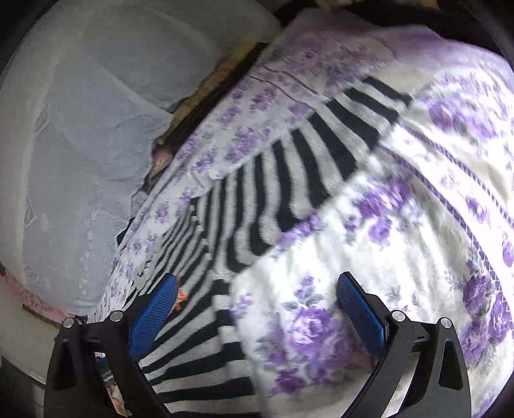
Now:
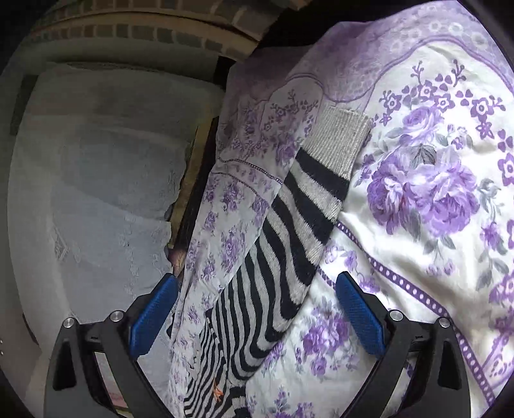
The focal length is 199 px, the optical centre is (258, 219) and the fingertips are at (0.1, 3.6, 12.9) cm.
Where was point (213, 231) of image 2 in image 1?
[227, 125]
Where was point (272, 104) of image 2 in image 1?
[341, 45]
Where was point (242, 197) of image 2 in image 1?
[276, 103]
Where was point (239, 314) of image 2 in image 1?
[250, 193]
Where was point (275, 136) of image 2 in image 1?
[332, 67]
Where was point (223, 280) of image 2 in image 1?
[225, 169]
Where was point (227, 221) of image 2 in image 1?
[250, 118]
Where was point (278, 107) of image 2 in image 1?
[346, 49]
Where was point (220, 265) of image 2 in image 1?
[222, 158]
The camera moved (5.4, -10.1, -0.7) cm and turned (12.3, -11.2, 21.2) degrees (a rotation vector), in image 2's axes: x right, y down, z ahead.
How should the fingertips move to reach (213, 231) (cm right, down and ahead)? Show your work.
Same point in image 1: (227, 125)
Lens distortion: too large to triangulate
Estimated depth: about 37.1 cm
Right of the camera = (x - centre x) * depth / focal length = (213 - 258) * 37.1 / 199 = -8.4 cm
Down from the camera = (y - centre y) * depth / focal length = (231 - 219) * 37.1 / 199 = 2.2 cm
Offset = (right, down, depth) - fingertips = (-8.4, 2.2, 37.1) - (0.1, 3.6, 12.9) = (-8.5, -1.4, 24.2) cm
Between the fingers? no
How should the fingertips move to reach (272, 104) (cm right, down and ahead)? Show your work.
Same point in image 1: (341, 45)
Lens distortion: large, but it has little effect on this depth
Without the rotation = (341, 45) rotated by (-12.3, 11.2, -21.2) degrees = (315, 79)
Shift in x = 315 - 272 = 43 px
Pixels from centre = 315 - 258 = 57 px
Depth = (focal length * move right - pixels from centre * move ahead) / shift = (199 * 5.4 - 57 * (-0.7)) / 43 = (1074.6 - (-39.9)) / 43 = 1114.5 / 43 = 25.9 cm
Right of the camera: about 2.0 cm
Down from the camera: about -17.0 cm
Offset = (right, down, depth) - fingertips = (2.0, -17.0, 25.9) - (0.1, 3.6, 12.9) = (1.9, -20.6, 13.0) cm
Between the fingers? no
